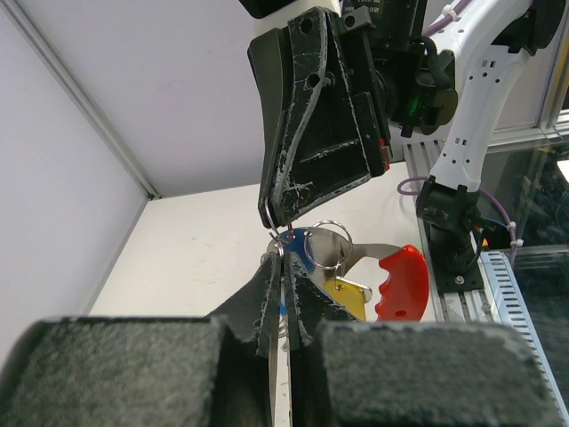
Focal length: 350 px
How far does the spot at <45, 38> lie from the point of view of this shot? No need to be exact. Write numbers in words.
seventy-four centimetres
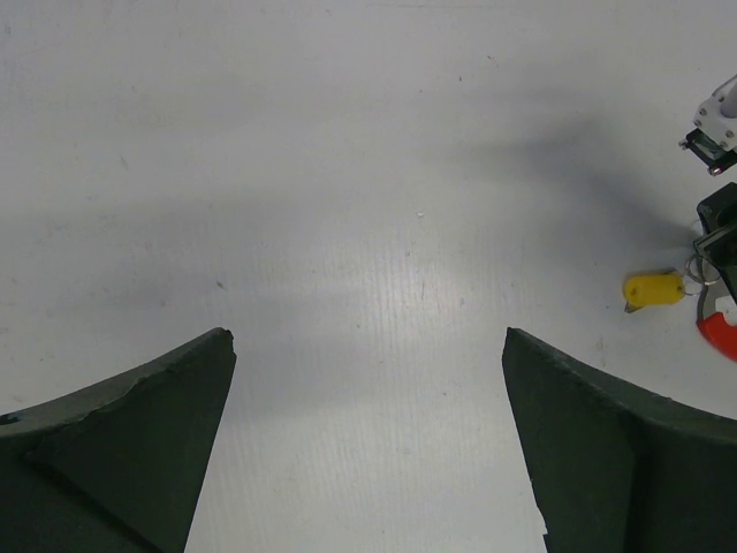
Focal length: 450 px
How far does the spot at <76, 424> lie from the point of view of this shot? No need to be exact. Write numbers in words.
seven centimetres
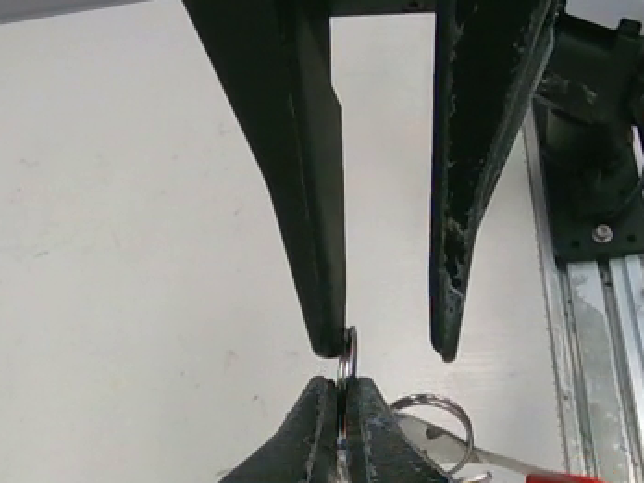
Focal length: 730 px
How far does the spot at <65, 293> lie from the point of view of this shot? No need to be exact. Write numbers in words.
sixty-one centimetres
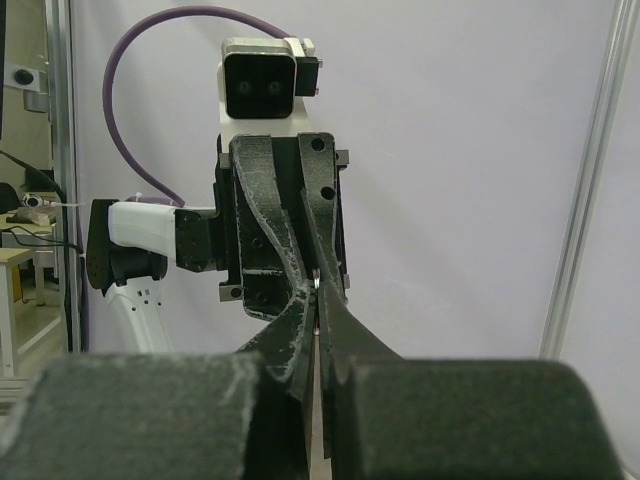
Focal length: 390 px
How far does the spot at <70, 159> lie from the point of view of this shot? No need to be exact. Write numbers in words.
sixty-seven centimetres
